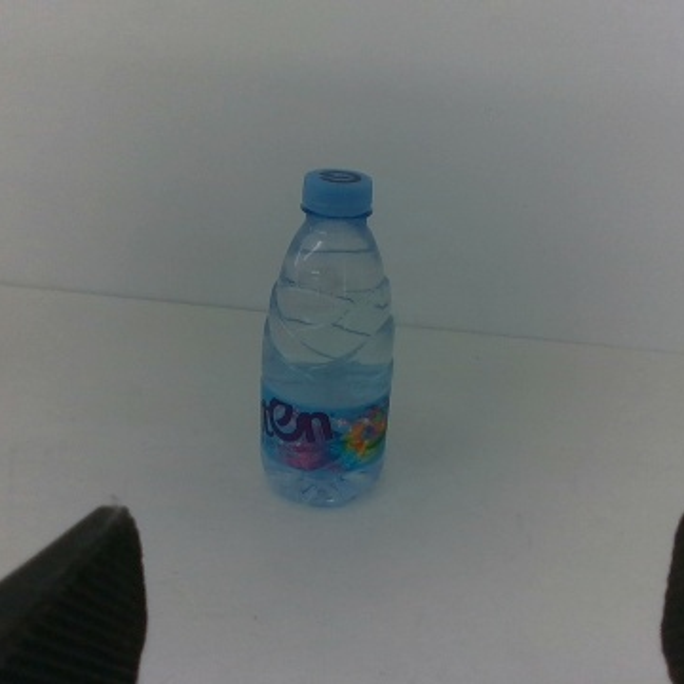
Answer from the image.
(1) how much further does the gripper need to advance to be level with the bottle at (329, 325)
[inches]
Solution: 10.8 inches
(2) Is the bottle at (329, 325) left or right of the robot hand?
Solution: left
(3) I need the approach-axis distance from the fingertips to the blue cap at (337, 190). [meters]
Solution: 0.279 meters
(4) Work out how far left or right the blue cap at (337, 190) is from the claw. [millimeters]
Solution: left 18 millimeters
